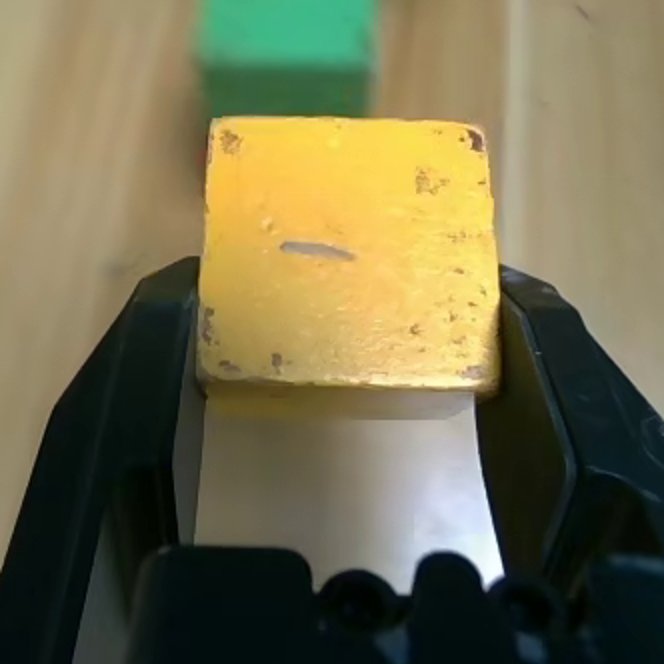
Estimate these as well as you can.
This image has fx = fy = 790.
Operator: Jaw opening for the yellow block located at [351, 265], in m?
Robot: 0.041 metres
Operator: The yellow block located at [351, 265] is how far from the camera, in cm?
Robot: 11.0 centimetres
